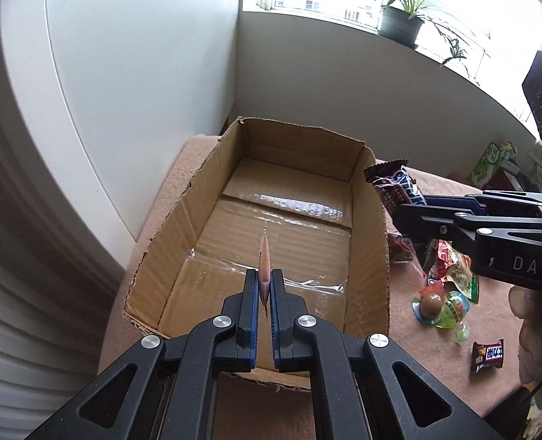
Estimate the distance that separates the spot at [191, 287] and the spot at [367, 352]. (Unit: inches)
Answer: I'd say 6.3 inches.
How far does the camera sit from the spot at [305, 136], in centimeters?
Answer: It's 26.6 centimeters away.
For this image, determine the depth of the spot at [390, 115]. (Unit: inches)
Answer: It's roughly 26.0 inches from the lens.
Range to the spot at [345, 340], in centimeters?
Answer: It's 7.2 centimeters away.
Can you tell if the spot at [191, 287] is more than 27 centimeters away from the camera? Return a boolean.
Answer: False
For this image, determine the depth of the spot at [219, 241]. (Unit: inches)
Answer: It's about 8.6 inches away.
